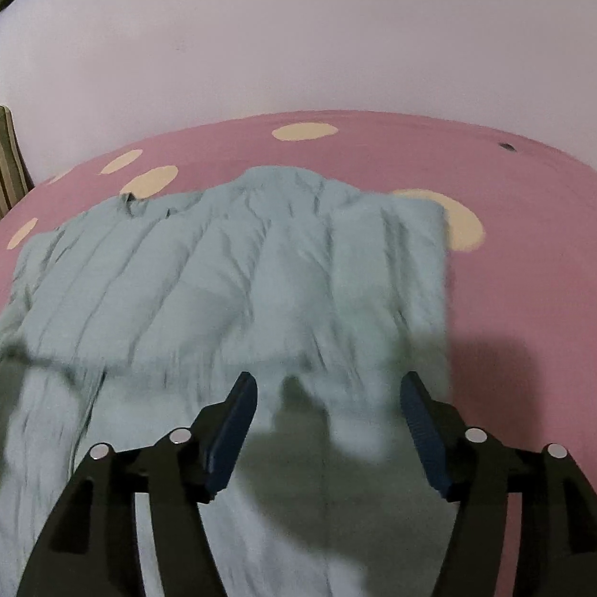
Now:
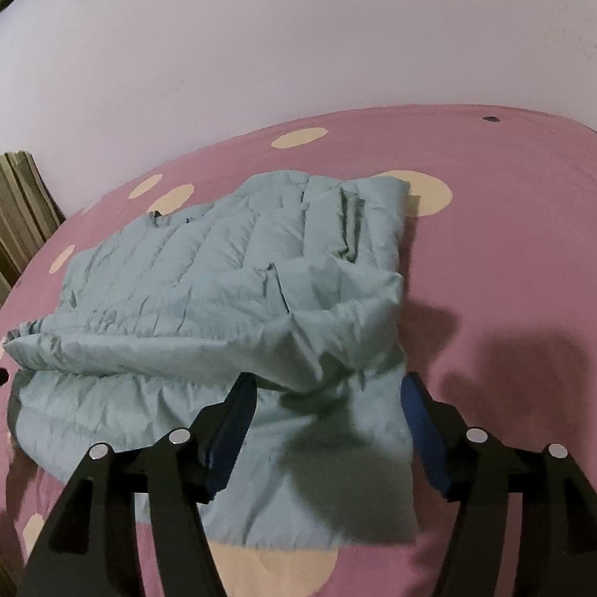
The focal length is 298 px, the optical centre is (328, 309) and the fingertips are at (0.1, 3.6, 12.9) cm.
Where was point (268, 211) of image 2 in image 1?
[282, 221]
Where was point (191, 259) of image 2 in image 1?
[178, 274]
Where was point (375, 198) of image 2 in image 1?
[421, 229]
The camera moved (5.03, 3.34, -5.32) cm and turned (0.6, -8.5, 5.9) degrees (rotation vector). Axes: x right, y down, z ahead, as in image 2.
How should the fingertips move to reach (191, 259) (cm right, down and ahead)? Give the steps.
Same point in image 1: (178, 274)
Lens distortion: significant, but it mostly cancels in the depth
Without the rotation = (178, 274) rotated by (-0.6, 8.5, -5.9) degrees = (228, 292)
Parallax in x = 228 - 191 = 37 px
Pixels from centre = 228 - 328 = -100 px
Depth = (focal length * move right - pixels from centre * move ahead) / parallax = (298 * 5.03 - (-100) * (-5.32)) / 37 = (1498.94 - 532) / 37 = 966.94 / 37 = 26.1 cm
Right of the camera ≈ -13.1 cm
Down from the camera ≈ -4.8 cm
Offset = (right, down, depth) - fingertips = (-13.1, -4.8, 26.1) - (0.1, 3.6, 12.9) = (-13.2, -8.4, 13.2) cm
Between the fingers? no
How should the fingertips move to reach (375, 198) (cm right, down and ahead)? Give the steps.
Same point in image 1: (421, 229)
Lens distortion: small
Without the rotation = (421, 229) rotated by (-0.6, 8.5, -5.9) degrees = (462, 216)
Parallax in x = 462 - 375 = 87 px
Pixels from centre = 462 - 328 = 134 px
Depth = (focal length * move right - pixels from centre * move ahead) / parallax = (298 * 5.03 - 134 * (-5.32)) / 87 = (1498.94 - (-712.88)) / 87 = 2211.82 / 87 = 25.4 cm
Right of the camera ≈ 4.3 cm
Down from the camera ≈ -10.1 cm
Offset = (right, down, depth) - fingertips = (4.3, -10.1, 25.4) - (0.1, 3.6, 12.9) = (4.2, -13.7, 12.5) cm
Between the fingers? no
